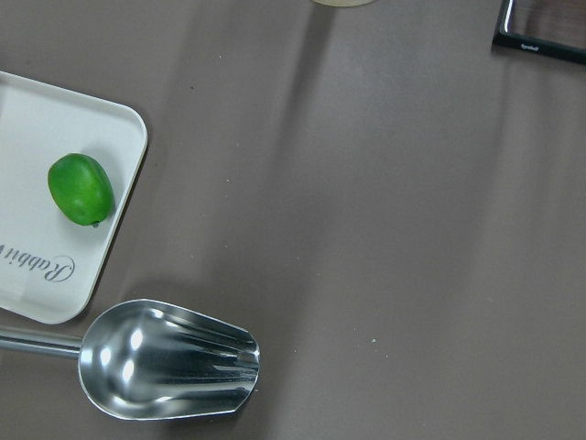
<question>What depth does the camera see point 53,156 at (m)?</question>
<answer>0.428 m</answer>
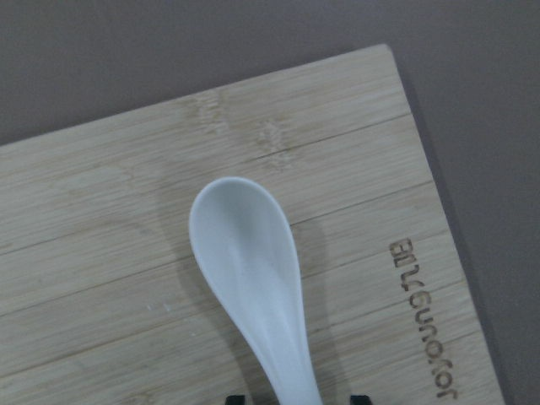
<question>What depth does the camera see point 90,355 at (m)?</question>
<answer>0.153 m</answer>
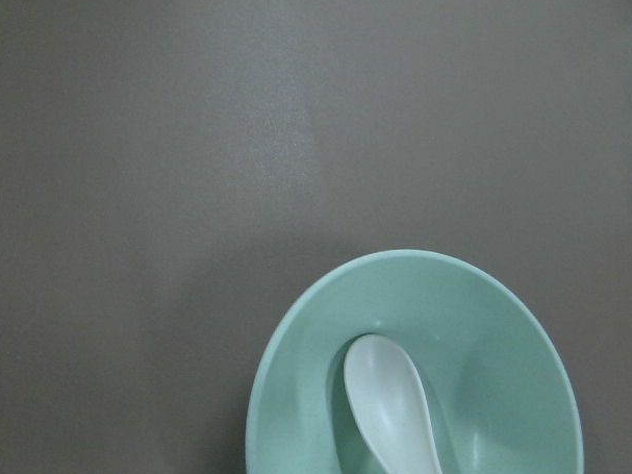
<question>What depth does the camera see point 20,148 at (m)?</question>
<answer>0.214 m</answer>
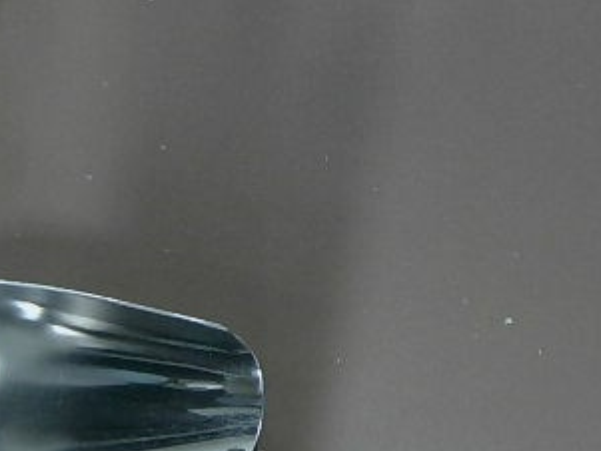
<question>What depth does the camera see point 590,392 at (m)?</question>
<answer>0.367 m</answer>
